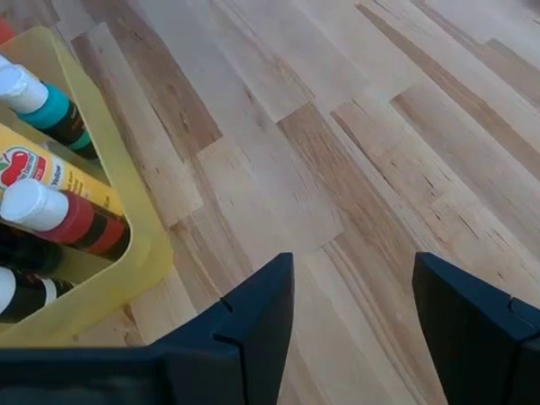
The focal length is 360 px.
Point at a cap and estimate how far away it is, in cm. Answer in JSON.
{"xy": [36, 206], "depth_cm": 20.8}
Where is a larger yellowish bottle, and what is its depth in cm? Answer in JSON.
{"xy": [0, 159], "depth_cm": 20.8}
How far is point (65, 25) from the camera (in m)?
0.420
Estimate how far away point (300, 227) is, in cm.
28.3
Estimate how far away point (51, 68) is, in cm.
32.6
